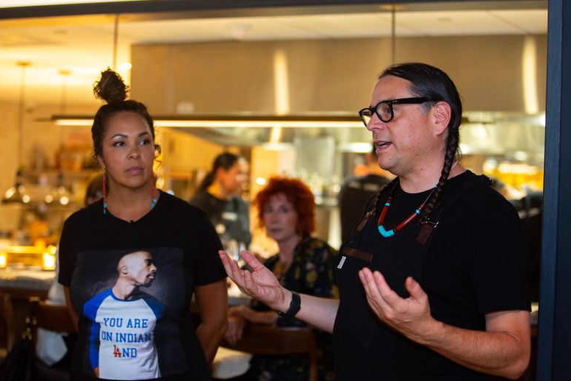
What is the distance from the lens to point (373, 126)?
67.0 inches

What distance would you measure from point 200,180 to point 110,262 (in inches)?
271

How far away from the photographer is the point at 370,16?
522 cm

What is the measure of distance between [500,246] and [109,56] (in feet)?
19.3

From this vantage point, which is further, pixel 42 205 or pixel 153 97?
pixel 42 205

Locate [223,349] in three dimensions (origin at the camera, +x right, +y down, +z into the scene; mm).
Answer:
(-298, 758, 3504)

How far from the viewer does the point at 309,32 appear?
582cm

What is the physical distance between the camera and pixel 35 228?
24.7 ft

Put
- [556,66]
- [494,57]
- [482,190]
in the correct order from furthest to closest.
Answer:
[494,57] → [556,66] → [482,190]

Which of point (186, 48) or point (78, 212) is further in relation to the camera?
point (186, 48)

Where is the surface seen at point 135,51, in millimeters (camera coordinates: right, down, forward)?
(-1323, -1229, 6491)

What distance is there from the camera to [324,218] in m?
7.70

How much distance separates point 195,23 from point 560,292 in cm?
421

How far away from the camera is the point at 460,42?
5.69 meters

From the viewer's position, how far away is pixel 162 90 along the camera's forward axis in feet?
21.0

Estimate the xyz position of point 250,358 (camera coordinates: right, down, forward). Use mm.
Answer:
(-155, 754, 3301)

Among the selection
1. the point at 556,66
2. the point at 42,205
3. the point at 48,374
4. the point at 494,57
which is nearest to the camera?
the point at 556,66

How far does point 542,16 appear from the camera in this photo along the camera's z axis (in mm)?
5086

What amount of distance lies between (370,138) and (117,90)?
18.3 feet

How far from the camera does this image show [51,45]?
6428 mm

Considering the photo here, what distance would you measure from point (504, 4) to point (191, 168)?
698 cm

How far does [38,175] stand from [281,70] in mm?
5317

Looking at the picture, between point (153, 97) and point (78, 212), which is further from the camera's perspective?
point (153, 97)
